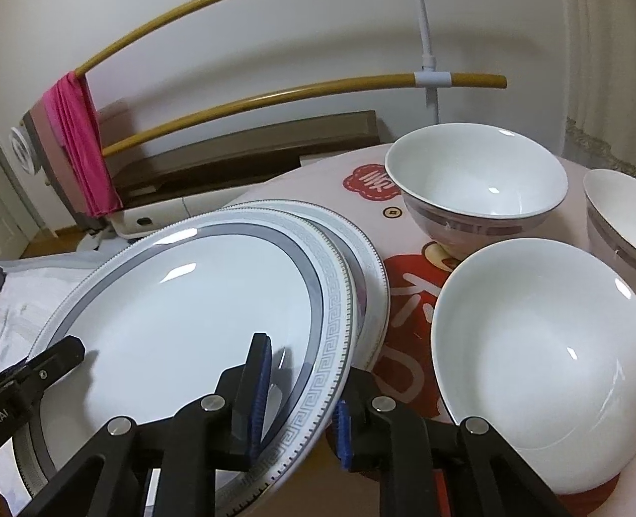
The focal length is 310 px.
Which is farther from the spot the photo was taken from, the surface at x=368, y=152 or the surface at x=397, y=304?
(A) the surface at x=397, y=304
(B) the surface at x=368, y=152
(B)
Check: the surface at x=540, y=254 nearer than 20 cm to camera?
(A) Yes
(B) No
(A)
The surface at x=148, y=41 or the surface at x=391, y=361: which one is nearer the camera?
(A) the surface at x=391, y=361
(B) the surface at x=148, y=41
(A)
